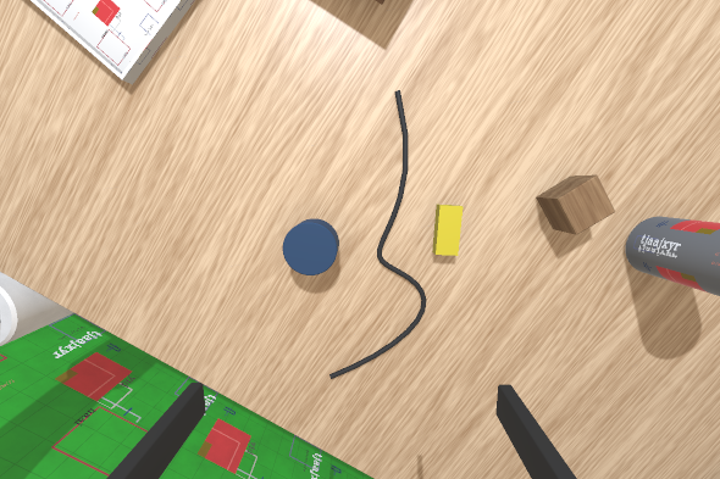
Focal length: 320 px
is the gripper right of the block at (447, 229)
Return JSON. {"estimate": false}
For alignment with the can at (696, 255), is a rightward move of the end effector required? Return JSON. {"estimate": true}
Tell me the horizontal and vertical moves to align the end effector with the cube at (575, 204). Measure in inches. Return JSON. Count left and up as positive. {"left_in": -8.4, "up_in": 2.1}
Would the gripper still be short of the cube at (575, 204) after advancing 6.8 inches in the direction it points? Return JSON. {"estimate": true}
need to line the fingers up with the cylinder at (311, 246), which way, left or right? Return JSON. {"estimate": "left"}
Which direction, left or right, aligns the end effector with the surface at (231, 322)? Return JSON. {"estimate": "left"}
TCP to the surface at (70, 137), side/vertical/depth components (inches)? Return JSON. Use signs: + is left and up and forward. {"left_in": 12.3, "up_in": 4.8, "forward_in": 9.9}
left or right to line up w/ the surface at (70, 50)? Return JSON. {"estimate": "left"}
